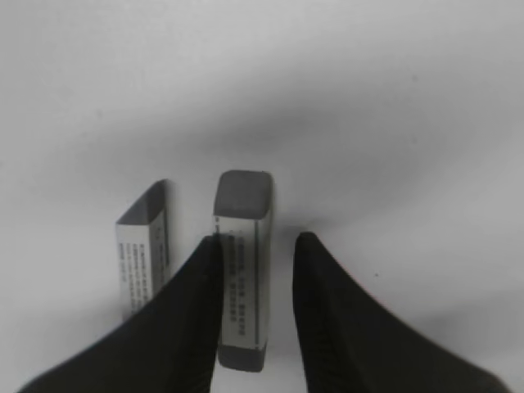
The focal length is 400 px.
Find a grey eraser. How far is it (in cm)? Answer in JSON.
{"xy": [243, 271], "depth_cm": 12.1}
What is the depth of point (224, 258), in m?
0.120
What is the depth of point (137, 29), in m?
0.110
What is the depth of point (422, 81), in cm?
11.1
